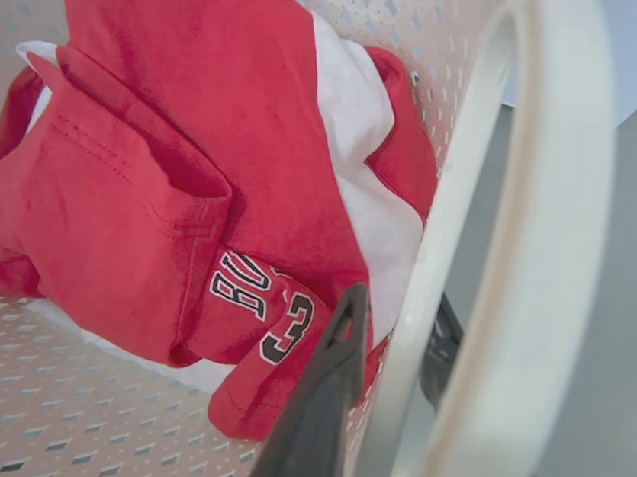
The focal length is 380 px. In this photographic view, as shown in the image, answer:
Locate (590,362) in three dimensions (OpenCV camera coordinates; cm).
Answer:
(30.0, 13.8, 36.2)

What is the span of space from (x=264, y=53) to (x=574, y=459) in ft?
1.497

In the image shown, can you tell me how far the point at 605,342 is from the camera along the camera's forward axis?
0.364 meters

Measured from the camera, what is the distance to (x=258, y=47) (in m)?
0.153

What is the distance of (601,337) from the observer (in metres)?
0.366

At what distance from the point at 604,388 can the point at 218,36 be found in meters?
0.464

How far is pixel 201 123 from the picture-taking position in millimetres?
158

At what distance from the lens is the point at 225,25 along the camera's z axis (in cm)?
15.5

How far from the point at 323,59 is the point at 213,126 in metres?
0.050

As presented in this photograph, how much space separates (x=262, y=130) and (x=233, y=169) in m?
0.018

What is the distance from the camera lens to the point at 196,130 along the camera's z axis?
0.159 metres

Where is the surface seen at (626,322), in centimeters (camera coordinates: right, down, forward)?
(34.5, 9.4, 36.1)

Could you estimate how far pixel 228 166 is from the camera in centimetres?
15.4

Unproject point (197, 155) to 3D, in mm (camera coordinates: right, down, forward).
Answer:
(-45, -31, 156)

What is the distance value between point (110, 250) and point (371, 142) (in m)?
0.108

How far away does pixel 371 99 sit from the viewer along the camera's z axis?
0.148 meters

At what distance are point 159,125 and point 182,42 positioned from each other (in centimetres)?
3.3

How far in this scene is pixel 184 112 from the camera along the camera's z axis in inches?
6.31
